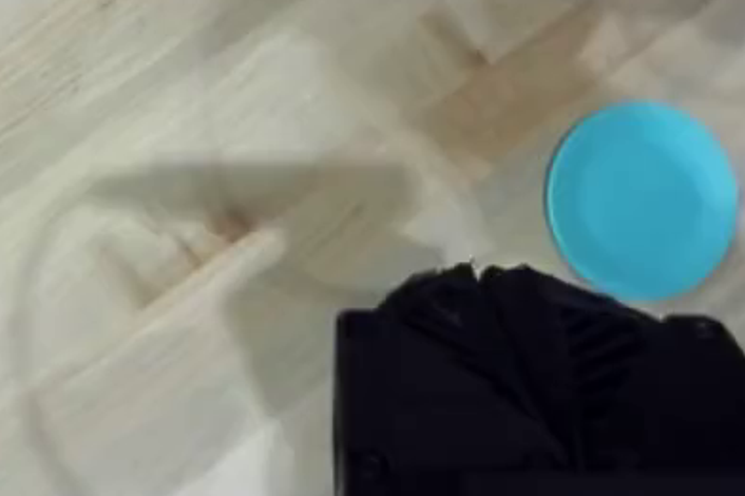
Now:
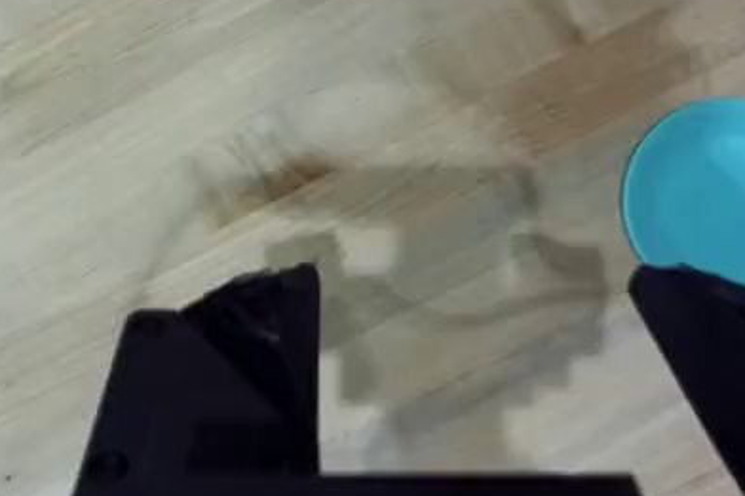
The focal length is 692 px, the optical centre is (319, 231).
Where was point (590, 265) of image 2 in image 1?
hidden
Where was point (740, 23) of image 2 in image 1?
[626, 28]
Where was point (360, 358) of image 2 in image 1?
[316, 419]
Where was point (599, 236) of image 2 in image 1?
[530, 255]
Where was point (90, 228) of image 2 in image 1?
out of view
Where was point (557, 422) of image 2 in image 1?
hidden
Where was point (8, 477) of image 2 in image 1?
out of view
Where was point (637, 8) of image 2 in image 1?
[531, 24]
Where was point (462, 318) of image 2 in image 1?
hidden
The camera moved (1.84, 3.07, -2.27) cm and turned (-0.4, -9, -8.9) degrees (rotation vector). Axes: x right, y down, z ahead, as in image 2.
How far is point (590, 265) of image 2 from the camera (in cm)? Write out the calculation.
In image 1: hidden, so can't triangulate
Depth by eye ≈ 39.5 cm
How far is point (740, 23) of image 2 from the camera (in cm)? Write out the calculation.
In image 1: (626, 28)
Lens distortion: small
Without the rotation = (626, 28) rotated by (0.4, 9, 8.9) degrees = (800, 67)
Parallax in x = 800 − 740 = 60 px
Pixels from centre = 800 − 319 = 481 px
Depth = (focal length × move right − pixels from centre × move ahead) ÷ parallax = (692 × 1.84 − 481 × (-2.27)) ÷ 60 = (1273.28 − (-1091.87)) ÷ 60 = 2365.15 ÷ 60 = 39.4 cm
